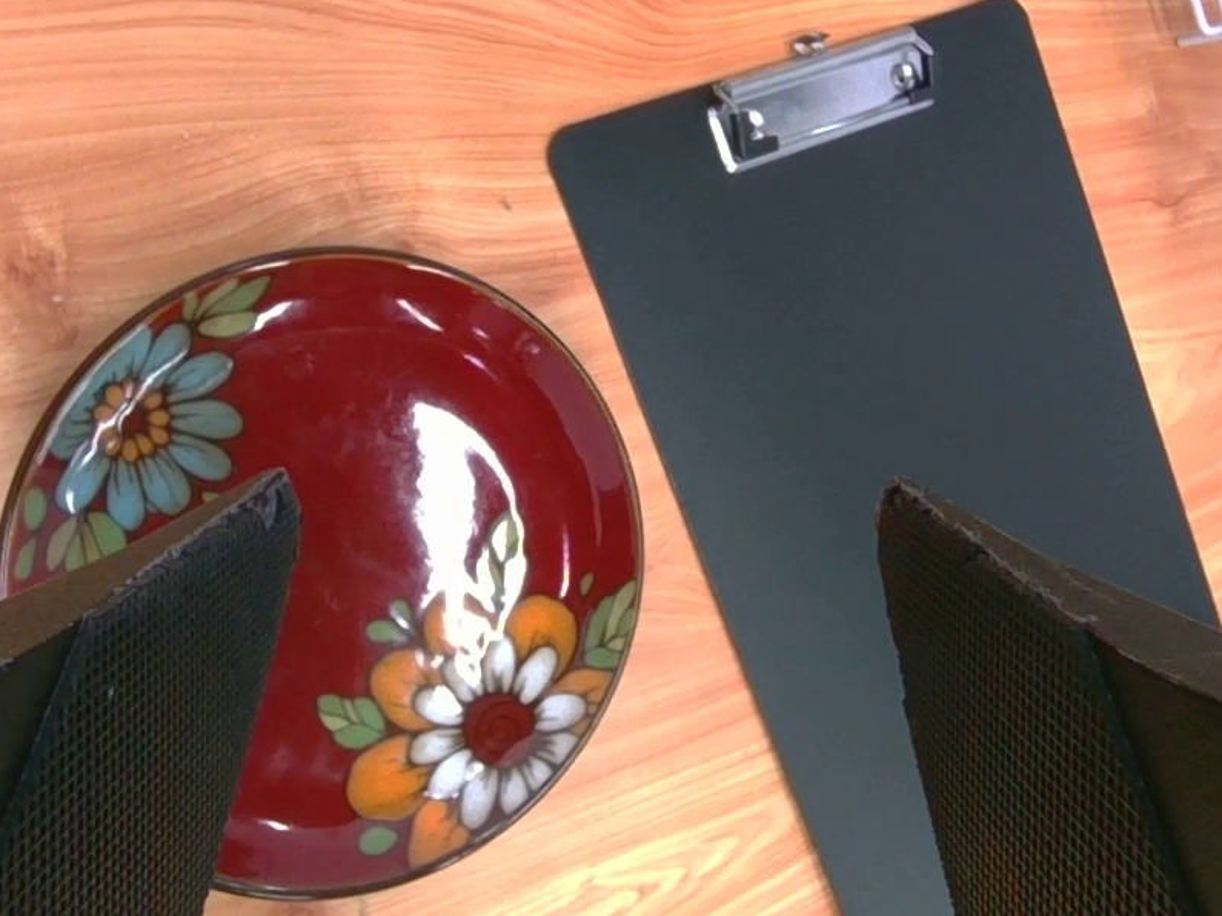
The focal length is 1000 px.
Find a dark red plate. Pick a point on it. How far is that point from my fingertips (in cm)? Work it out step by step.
Where the fingertips would meet: pixel (583, 499), depth ≈ 14.9 cm
Dark red plate: pixel (378, 431), depth ≈ 26.3 cm
Forward = object depth − fingertip depth = 26.3 − 14.9 = 11.4 cm
Right of the fingertips ≈ -5.4 cm
Down from the fingertips ≈ -0.3 cm
Total distance = √(forward² + right² + down²) = √(11.4² + (-5.4)² + (-0.3)²) = 12.6 cm
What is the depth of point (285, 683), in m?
0.25
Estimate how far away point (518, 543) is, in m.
0.28
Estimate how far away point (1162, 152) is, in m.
0.42
